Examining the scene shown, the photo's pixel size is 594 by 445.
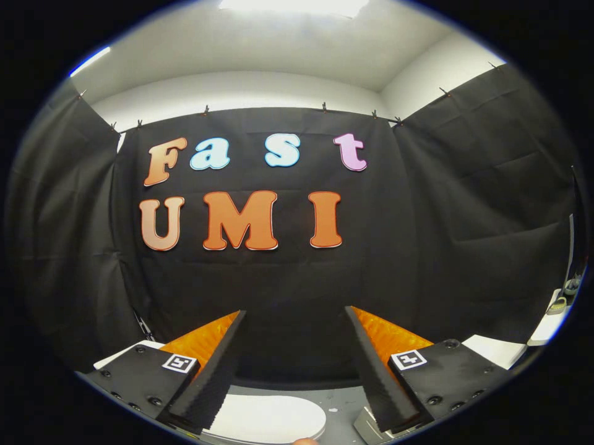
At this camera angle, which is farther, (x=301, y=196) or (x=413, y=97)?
(x=413, y=97)

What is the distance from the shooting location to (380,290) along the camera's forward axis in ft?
3.428

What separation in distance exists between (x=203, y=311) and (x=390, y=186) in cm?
143.7

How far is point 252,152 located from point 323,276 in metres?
0.908

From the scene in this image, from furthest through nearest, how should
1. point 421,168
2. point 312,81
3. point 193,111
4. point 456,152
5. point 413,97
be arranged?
1. point 312,81
2. point 413,97
3. point 193,111
4. point 421,168
5. point 456,152

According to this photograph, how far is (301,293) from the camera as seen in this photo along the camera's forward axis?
3.328 feet

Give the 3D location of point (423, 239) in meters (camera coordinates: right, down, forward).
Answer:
(0.782, 0.116, 1.047)

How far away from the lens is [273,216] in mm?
1039

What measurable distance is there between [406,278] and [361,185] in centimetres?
72.1

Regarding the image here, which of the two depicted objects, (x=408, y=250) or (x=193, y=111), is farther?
(x=193, y=111)

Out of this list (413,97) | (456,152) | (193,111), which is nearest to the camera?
(456,152)

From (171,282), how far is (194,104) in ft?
7.095

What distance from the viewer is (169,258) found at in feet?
3.144

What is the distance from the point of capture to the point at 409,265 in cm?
105.8

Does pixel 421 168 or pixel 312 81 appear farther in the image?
pixel 312 81

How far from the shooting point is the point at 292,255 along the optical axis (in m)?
1.027

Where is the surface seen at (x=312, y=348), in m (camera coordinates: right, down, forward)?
(0.100, 0.906, 1.007)

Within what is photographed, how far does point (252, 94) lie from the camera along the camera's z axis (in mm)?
1859

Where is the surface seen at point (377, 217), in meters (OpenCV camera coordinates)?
(0.476, -0.033, 1.110)

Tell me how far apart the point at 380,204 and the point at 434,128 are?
32.04 inches

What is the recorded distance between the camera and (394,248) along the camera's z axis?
1.076 meters

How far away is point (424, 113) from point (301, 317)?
186.4 centimetres

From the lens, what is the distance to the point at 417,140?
1145mm
